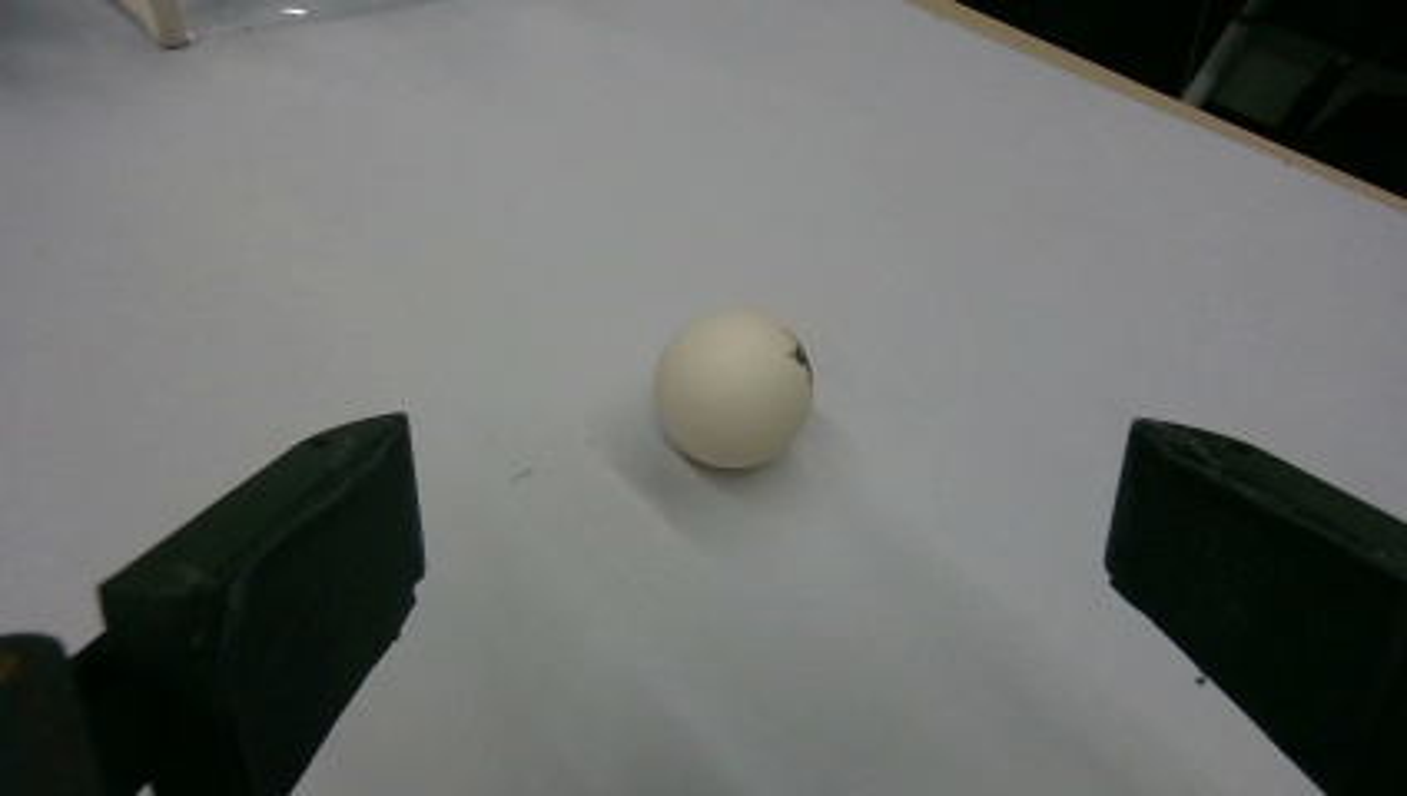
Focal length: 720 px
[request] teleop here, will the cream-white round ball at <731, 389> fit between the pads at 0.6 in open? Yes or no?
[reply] No.
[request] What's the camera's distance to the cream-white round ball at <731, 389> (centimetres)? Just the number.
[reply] 16.4
